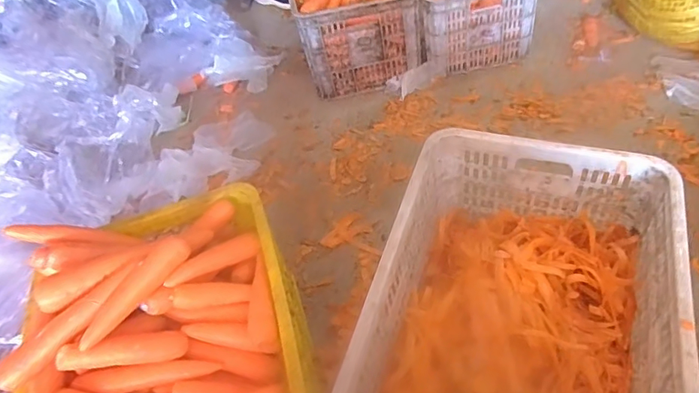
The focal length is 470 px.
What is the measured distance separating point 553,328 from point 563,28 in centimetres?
125.9

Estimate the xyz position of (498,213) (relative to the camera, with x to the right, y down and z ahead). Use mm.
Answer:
(316, 34, 952)

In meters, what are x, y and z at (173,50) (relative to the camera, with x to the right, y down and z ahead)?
(-0.645, -0.550, 1.874)

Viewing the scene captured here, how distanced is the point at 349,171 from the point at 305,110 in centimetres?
33.4

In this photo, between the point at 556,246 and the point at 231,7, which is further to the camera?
the point at 231,7

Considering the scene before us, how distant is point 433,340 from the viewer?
75.9 centimetres

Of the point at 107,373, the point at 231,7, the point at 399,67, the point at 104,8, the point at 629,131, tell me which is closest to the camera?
the point at 107,373

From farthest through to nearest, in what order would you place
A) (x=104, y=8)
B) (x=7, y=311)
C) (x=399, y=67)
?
(x=104, y=8), (x=399, y=67), (x=7, y=311)

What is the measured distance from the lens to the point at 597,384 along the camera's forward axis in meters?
0.700

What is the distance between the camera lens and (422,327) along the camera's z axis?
2.553ft

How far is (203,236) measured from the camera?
849mm

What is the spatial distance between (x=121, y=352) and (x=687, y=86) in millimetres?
1561

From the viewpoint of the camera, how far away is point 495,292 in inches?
30.32

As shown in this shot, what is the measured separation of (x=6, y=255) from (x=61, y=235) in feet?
1.276

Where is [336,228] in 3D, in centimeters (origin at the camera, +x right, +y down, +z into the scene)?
(-2.4, 7.6, 116.2)

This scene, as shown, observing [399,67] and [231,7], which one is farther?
[231,7]

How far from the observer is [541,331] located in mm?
748

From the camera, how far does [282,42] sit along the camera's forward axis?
74.66 inches

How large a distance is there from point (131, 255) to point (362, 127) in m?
0.801

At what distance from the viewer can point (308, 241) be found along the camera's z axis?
3.774 feet

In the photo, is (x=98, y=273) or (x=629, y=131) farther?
(x=629, y=131)

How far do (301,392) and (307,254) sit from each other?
1.651 ft

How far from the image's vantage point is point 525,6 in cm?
139.1
